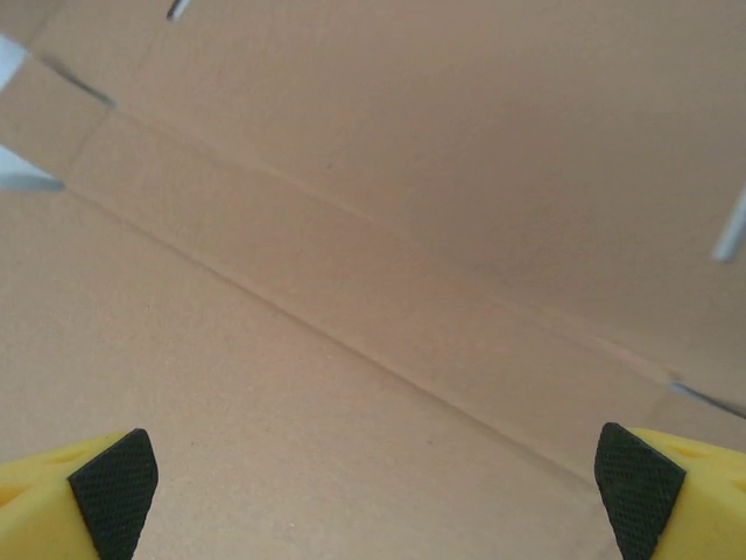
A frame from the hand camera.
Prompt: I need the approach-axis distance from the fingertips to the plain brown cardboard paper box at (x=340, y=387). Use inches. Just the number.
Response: 3.4

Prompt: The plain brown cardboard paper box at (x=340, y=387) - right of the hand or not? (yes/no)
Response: No

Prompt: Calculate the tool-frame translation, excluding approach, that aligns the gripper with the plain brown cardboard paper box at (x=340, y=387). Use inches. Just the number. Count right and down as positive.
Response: -0.5, 2.1

